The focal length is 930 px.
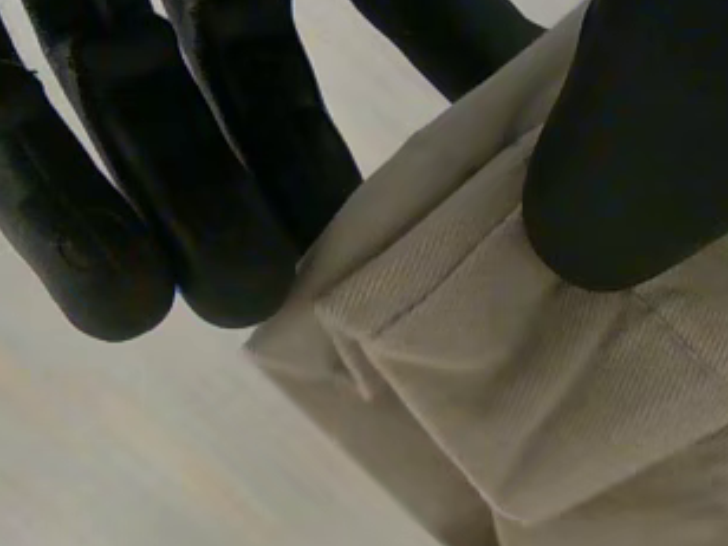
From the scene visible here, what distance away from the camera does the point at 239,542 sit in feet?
1.706

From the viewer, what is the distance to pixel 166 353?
1.754 feet

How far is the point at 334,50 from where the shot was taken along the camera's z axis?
558mm

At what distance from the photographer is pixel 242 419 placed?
1.733 feet

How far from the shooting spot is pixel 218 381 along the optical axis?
53.1 cm

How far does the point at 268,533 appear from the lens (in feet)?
1.706

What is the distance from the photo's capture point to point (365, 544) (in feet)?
1.696

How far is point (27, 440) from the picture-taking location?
1.730 ft
